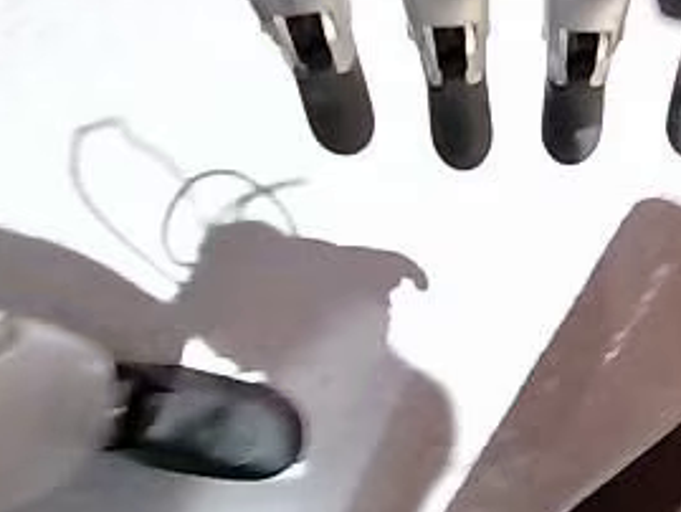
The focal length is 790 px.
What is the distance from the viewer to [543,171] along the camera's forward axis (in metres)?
0.620

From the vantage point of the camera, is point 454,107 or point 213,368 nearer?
point 454,107

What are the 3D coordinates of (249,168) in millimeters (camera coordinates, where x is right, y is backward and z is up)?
(-63, -607, 61)

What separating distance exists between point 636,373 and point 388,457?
21.1 centimetres

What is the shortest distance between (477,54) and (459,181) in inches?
17.34

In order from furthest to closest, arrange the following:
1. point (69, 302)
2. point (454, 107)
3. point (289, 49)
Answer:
1. point (69, 302)
2. point (454, 107)
3. point (289, 49)

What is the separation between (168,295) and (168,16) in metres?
0.197

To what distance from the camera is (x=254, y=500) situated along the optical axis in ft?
1.886

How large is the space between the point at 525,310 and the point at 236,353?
220 mm

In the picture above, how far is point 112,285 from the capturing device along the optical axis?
591 mm

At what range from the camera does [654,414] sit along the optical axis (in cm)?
59.9

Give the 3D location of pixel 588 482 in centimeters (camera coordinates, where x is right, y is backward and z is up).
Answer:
(19.5, -58.9, -17.8)

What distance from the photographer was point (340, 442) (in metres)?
0.584

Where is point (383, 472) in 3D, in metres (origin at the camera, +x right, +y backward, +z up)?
(0.031, -0.582, -0.162)

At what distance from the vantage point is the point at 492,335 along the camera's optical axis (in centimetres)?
60.0

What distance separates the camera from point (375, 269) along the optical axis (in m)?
0.602

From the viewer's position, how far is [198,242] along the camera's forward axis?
598mm

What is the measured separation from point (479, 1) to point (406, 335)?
44.5cm

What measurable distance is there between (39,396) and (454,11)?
0.873ft

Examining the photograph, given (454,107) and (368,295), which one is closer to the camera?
(454,107)

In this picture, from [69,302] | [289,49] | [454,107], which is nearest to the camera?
[289,49]

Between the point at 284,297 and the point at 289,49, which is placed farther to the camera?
the point at 284,297

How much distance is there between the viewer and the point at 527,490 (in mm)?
585
